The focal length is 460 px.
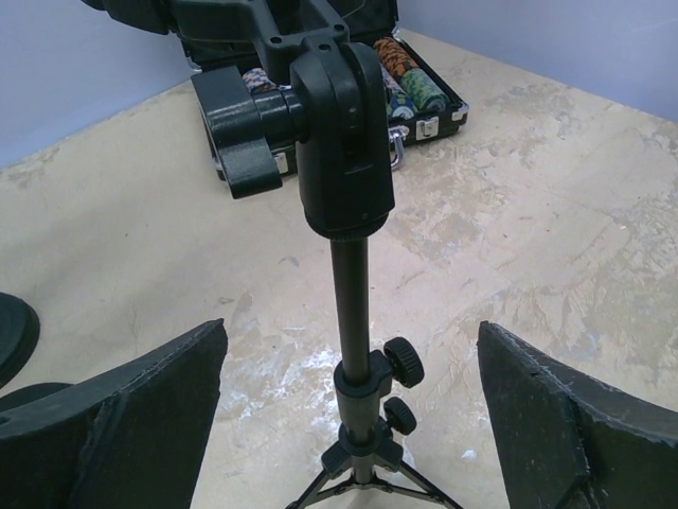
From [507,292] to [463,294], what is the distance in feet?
0.13

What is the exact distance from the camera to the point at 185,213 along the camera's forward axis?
0.49 metres

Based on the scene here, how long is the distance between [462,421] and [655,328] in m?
0.19

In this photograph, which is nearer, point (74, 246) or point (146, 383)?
point (146, 383)

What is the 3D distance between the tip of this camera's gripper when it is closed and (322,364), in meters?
0.23

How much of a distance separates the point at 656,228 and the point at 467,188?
195 mm

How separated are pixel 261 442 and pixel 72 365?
0.569 ft

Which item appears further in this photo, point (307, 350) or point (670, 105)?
point (670, 105)

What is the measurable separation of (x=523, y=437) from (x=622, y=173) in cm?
50.1

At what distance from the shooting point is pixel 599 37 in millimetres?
583

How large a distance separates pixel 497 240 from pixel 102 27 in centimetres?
54.7

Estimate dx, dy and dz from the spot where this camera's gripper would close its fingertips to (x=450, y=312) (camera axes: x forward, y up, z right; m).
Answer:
(0.241, -0.025, 0.093)

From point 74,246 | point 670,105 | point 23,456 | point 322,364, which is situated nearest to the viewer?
point 23,456

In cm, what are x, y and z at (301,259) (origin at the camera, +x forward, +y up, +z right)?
(44.0, -0.5, -3.5)

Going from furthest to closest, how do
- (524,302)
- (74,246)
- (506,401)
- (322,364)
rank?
(74,246)
(524,302)
(322,364)
(506,401)

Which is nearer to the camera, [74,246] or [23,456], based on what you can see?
[23,456]

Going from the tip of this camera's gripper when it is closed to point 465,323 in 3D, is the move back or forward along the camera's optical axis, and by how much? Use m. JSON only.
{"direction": "forward", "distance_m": 0.232}

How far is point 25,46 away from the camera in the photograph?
0.55m

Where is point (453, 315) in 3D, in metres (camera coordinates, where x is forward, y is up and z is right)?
(0.387, -0.053, 0.100)

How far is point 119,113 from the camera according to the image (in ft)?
2.07

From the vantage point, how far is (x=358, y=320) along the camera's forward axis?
0.15 meters

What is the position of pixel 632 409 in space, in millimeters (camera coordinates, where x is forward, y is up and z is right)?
(75, -27, 52)

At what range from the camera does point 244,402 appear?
350 mm

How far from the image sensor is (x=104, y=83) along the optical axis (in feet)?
2.04

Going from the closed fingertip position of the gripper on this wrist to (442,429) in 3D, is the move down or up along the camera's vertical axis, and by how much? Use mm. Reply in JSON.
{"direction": "down", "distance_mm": 102}

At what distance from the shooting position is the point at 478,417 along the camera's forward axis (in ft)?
1.07

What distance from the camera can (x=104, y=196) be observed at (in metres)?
0.52
